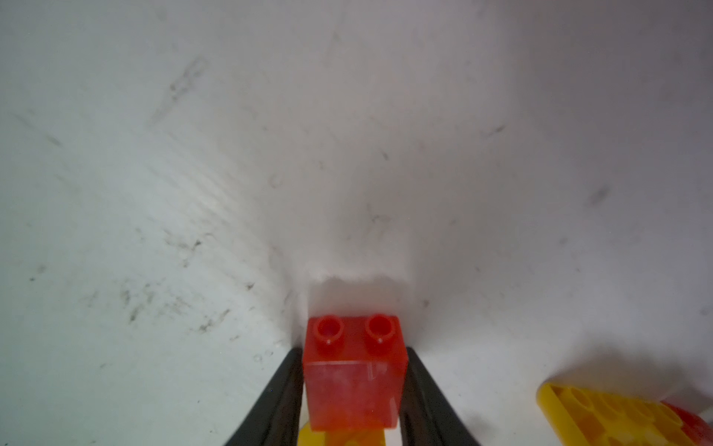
Relative to the camera, the spot at pixel column 362, row 354 sits at a depth of 76 millimeters.
Relative to the camera, the spot at pixel column 629, row 340 sits at a depth of 97 millimeters.
Relative to the camera, the spot at pixel column 187, row 110 sits at a depth of 57 millimeters.
Relative to the camera, the spot at pixel column 379, row 295 sits at a depth of 84 millimeters.
Relative to the camera, the spot at pixel column 464, row 338 sits at a depth of 94 millimeters.
Relative to the camera, the spot at pixel column 355, row 173 sits at a depth of 65 millimeters.
Looking through the camera, the spot at pixel column 188, row 274 is about 77 millimeters away.
